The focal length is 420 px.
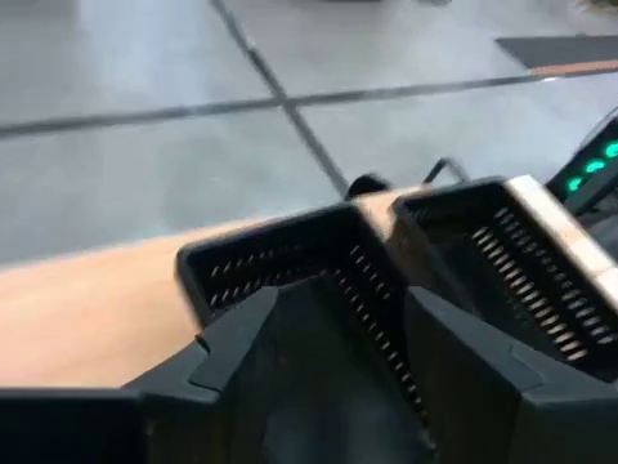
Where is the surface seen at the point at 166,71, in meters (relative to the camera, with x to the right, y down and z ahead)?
(-0.633, -0.714, 1.854)

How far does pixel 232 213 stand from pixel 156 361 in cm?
123.8

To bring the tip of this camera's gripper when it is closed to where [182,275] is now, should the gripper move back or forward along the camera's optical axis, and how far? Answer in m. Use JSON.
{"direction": "forward", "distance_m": 0.104}

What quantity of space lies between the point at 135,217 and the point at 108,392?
1.42 m

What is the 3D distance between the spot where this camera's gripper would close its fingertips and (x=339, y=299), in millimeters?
181

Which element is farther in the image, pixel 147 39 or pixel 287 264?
pixel 147 39

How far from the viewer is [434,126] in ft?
6.92

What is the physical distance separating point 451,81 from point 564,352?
246.3 cm

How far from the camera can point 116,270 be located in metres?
0.27

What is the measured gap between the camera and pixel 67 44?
1.80 metres

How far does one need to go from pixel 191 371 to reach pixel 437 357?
4.8cm

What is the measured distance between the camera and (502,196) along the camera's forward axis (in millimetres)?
320

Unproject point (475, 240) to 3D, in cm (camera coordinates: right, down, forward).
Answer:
(13.6, 0.7, 33.9)

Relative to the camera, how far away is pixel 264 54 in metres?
2.14

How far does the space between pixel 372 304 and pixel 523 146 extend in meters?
2.30

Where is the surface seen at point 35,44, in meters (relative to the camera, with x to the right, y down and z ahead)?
(-1.155, -0.791, 1.750)

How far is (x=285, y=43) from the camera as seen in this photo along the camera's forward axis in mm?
2263

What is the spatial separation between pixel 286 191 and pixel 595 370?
4.472ft

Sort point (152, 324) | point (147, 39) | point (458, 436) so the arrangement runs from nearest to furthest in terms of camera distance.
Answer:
1. point (458, 436)
2. point (152, 324)
3. point (147, 39)

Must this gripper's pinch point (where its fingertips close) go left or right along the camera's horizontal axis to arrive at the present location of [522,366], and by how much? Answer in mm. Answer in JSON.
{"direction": "right", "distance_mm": 23}

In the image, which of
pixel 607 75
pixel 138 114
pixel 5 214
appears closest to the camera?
pixel 5 214

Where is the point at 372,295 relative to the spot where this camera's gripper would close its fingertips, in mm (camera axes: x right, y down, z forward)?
(29, 20, 151)

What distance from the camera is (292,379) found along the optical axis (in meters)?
0.25

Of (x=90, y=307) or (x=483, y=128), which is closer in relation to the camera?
(x=90, y=307)

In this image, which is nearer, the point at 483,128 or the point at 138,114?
the point at 138,114

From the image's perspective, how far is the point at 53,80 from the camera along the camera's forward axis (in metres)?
1.65

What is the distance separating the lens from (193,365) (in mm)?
64
